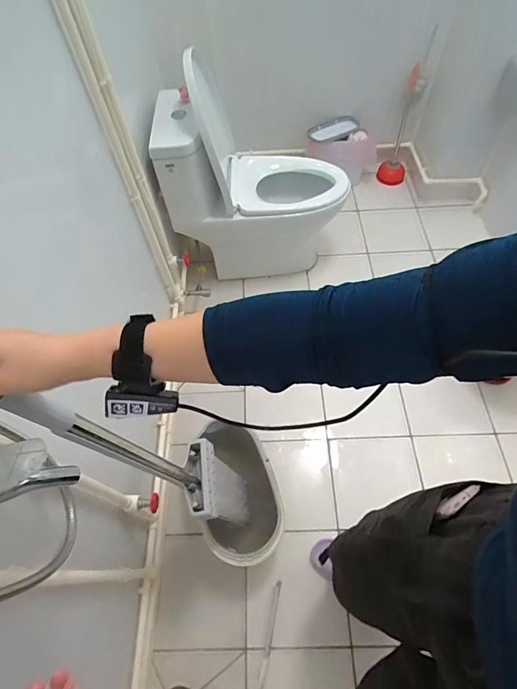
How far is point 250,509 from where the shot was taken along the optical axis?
1277 millimetres

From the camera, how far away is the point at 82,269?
127.0 cm

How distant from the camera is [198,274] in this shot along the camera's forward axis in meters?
1.770

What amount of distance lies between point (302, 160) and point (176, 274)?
0.711 meters

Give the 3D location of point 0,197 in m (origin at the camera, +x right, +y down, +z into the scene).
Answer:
(-0.707, -0.401, 1.056)

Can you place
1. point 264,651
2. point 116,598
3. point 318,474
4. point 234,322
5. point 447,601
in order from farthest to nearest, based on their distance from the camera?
point 318,474 > point 264,651 > point 116,598 > point 447,601 > point 234,322

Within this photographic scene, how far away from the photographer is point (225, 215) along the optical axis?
4.883 ft

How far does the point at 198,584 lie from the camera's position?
1.261 m

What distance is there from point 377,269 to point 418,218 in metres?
0.391

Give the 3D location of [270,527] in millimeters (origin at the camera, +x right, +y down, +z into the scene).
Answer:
(39, 600, 1265)

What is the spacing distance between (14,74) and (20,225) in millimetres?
396

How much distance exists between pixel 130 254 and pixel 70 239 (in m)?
0.183

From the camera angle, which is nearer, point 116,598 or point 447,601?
point 447,601

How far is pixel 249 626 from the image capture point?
1172mm

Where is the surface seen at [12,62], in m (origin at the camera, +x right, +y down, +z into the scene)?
(-0.531, -0.608, 0.832)

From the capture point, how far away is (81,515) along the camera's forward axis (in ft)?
2.960

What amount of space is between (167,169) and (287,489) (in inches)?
46.19

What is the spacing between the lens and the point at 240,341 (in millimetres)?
330

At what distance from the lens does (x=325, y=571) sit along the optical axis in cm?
124.2

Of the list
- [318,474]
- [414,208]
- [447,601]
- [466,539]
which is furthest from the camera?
[414,208]

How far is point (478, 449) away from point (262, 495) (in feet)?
2.258

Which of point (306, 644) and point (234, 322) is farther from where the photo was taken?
point (306, 644)

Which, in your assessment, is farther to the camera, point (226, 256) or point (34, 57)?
point (226, 256)
